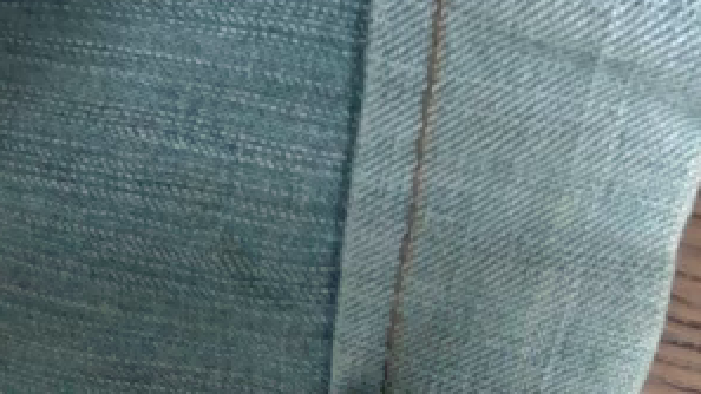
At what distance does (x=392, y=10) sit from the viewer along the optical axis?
8.4cm

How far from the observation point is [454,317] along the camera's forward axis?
9.3 centimetres

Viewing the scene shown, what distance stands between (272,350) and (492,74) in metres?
0.044

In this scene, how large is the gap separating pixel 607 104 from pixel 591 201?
0.011m

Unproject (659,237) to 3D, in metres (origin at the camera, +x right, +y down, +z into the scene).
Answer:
(0.037, 0.005, 0.089)

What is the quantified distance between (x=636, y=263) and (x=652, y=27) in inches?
1.09

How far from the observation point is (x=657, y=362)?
0.095 meters

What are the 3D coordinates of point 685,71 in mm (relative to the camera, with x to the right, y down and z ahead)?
(37, -14, 83)

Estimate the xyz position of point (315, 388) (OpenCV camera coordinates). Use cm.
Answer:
(-0.4, 2.5, 9.9)

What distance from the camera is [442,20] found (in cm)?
8.3

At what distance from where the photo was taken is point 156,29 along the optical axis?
3.53 inches

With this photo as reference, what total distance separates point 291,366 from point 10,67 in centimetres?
5.0

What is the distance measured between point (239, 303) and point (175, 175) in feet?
0.059

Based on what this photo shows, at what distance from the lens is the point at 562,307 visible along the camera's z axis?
0.092 meters

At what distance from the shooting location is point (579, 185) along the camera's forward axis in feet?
0.287

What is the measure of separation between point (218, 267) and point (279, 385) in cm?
1.7

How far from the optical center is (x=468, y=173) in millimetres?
88

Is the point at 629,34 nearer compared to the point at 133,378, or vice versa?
the point at 629,34

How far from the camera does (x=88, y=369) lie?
0.340ft
